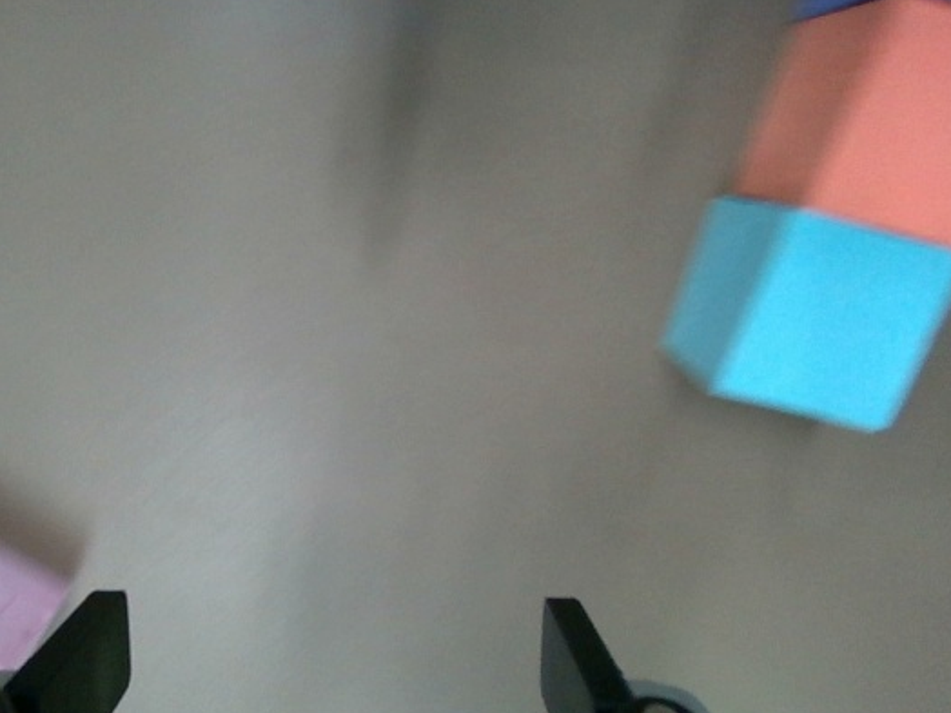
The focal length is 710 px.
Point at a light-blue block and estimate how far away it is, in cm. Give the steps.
Pixel: (808, 314)
Opposite edges: (782, 408), (836, 220)
Size in pixels = sqrt((836 - 782)**2 + (408 - 220)**2) = 196 px
Real size ~ 6.1 cm
Distance = focal length * real size / size in pixels = 710 * 6.1 / 196 = 22.1 cm
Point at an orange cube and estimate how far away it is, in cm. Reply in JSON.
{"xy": [853, 142], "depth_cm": 20.6}
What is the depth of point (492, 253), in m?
0.27
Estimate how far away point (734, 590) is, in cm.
31.6
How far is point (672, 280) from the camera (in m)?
0.27
